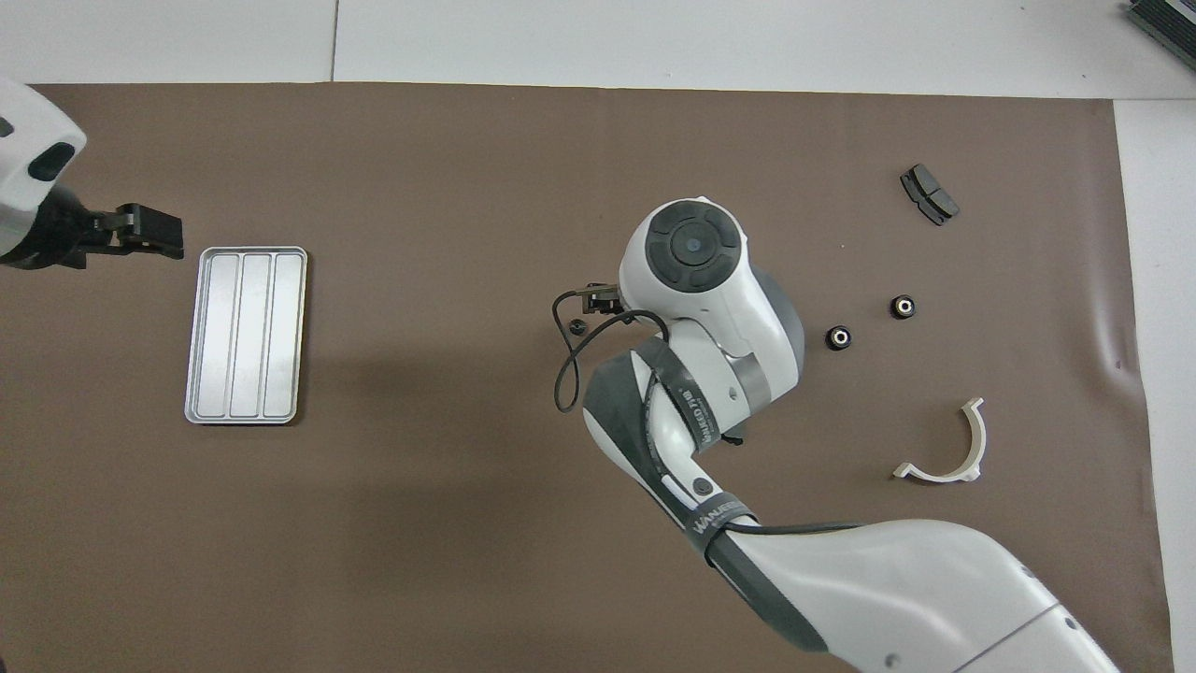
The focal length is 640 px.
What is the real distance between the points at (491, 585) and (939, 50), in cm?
99.2
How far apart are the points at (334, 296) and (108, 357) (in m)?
0.313
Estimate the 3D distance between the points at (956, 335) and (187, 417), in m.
1.049
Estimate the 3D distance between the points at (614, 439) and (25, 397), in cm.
86.1
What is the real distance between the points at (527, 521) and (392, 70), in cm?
67.0
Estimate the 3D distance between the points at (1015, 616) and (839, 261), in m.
0.622
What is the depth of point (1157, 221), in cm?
90.5
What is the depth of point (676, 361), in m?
0.485
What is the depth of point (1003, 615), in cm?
34.1
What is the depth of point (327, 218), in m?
0.895
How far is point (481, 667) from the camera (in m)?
0.820
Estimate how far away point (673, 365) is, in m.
0.483
